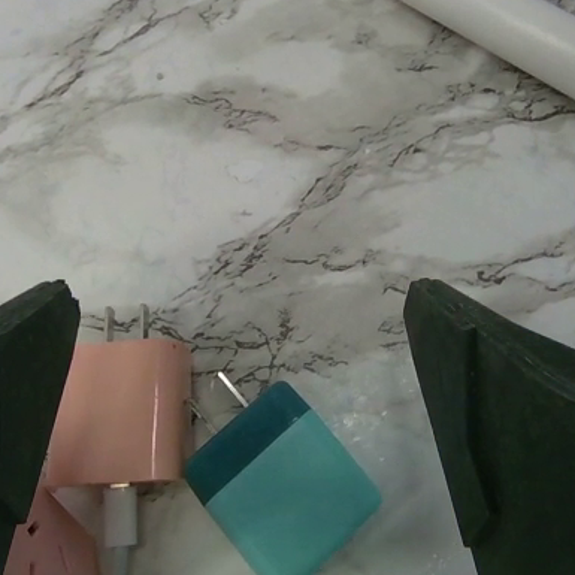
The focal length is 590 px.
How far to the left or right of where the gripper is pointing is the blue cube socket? right 0.4 in
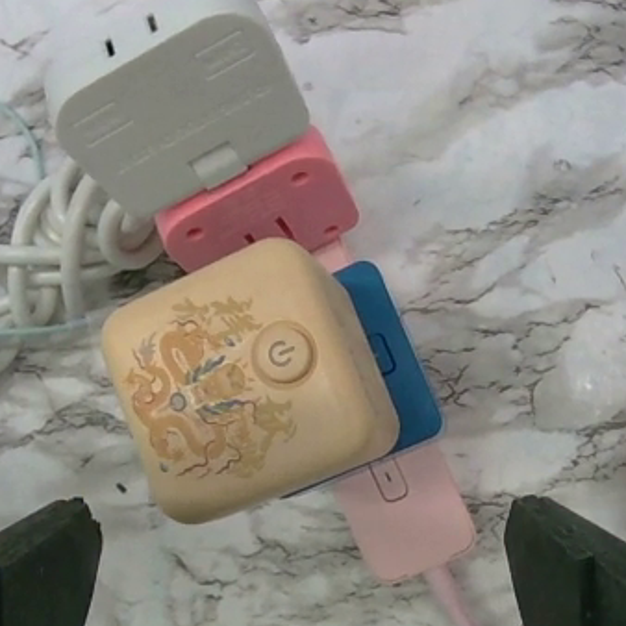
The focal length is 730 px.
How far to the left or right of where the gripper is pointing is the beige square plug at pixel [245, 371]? left 0.5 in
